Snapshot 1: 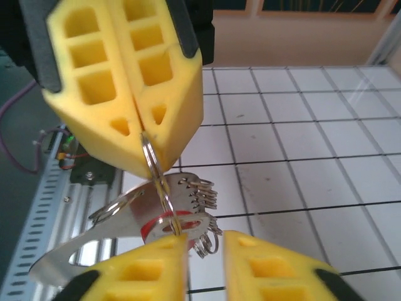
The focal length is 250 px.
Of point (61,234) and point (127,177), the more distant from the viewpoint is point (127,177).
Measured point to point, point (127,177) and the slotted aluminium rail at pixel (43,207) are 13 cm apart.
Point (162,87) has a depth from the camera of 8 cm.
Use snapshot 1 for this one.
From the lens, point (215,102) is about 56 cm away.
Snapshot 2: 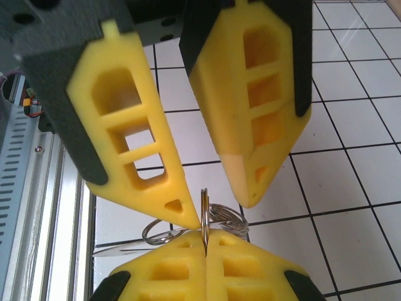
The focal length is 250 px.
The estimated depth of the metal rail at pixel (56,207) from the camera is 33 cm.
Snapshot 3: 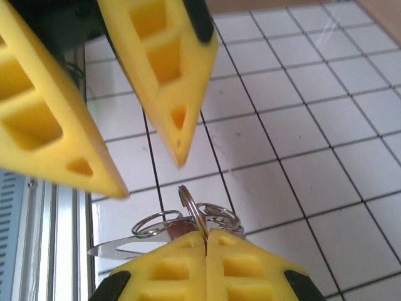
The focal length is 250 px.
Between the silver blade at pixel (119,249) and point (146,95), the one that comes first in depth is point (146,95).
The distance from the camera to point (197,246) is 8 cm.
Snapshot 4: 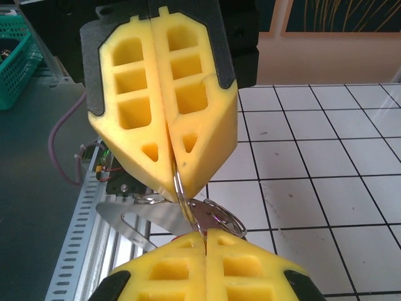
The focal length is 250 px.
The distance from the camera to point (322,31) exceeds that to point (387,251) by 26 cm.
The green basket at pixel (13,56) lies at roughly 57 cm from the camera.
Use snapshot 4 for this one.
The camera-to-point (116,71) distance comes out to 8 cm.
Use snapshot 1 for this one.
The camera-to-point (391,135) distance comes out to 52 cm.
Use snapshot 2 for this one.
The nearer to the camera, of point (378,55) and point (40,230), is point (40,230).
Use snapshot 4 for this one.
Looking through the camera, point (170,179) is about 8 cm away.
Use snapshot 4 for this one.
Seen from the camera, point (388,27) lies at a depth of 64 cm.
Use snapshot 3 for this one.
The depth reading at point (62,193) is 36 cm.
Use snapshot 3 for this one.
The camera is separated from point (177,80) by 7 cm.
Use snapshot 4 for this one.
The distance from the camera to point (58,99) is 63 cm.
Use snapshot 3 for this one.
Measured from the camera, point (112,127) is 43 cm away.
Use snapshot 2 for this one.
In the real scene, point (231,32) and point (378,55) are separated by 63 cm, point to point.
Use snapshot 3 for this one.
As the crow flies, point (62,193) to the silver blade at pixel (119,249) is 12 cm.
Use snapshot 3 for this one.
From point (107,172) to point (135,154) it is 34 cm.
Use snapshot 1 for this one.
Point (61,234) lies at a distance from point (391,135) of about 65 cm.
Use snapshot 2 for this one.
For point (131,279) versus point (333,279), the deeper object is point (333,279).
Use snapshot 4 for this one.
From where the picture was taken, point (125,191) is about 44 cm away.
